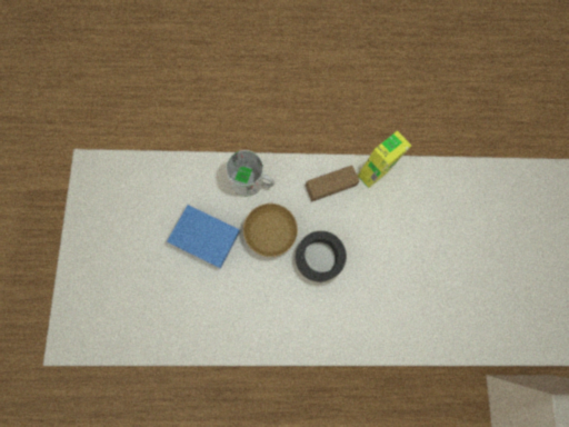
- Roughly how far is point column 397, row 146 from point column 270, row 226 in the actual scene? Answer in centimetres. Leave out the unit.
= 34
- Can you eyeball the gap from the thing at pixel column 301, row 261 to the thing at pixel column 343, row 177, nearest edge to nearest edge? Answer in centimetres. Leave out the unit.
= 8
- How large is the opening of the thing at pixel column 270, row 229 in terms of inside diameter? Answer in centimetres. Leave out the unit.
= 12
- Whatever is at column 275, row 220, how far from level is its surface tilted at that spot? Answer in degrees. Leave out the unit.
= 1
